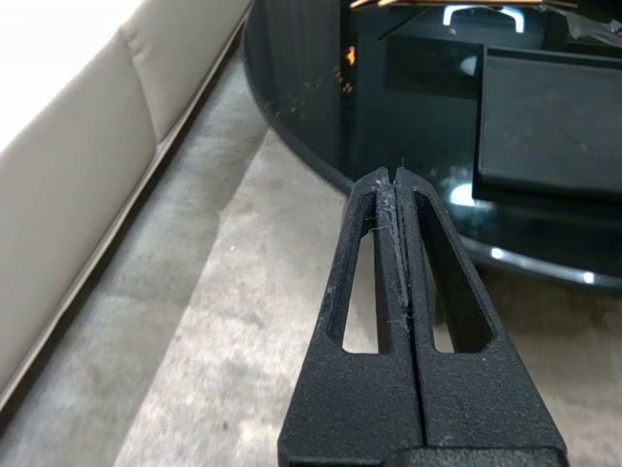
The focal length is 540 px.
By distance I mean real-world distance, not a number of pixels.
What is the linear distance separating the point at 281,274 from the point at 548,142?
1.956 ft

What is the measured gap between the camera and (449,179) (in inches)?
21.65

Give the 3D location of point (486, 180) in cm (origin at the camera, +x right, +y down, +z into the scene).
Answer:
(17.9, -5.3, 53.8)

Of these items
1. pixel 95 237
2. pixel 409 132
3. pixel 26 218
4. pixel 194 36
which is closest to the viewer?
pixel 409 132

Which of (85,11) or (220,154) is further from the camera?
(220,154)

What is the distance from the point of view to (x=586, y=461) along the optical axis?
772mm

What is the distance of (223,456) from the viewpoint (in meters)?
0.83

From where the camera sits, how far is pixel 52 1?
92.6cm

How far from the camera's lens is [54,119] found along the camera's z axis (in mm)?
768

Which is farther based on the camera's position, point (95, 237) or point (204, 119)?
point (204, 119)

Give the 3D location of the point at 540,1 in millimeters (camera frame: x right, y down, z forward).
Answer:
(356, -360, 802)

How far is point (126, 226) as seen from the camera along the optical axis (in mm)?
1163

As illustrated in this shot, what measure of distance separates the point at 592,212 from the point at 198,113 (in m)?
1.07

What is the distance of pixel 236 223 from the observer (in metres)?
1.14

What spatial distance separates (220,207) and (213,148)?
0.632 feet

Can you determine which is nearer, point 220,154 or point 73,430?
point 73,430

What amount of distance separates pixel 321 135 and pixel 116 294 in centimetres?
62.5

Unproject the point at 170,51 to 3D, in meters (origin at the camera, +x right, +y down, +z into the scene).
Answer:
(-0.273, -0.355, 1.061)

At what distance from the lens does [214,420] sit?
2.849 feet

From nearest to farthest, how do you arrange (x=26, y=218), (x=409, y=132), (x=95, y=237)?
(x=409, y=132)
(x=26, y=218)
(x=95, y=237)

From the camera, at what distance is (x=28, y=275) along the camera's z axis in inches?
30.59

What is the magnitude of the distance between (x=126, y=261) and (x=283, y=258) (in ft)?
1.03

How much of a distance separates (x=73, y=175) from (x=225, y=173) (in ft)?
1.43
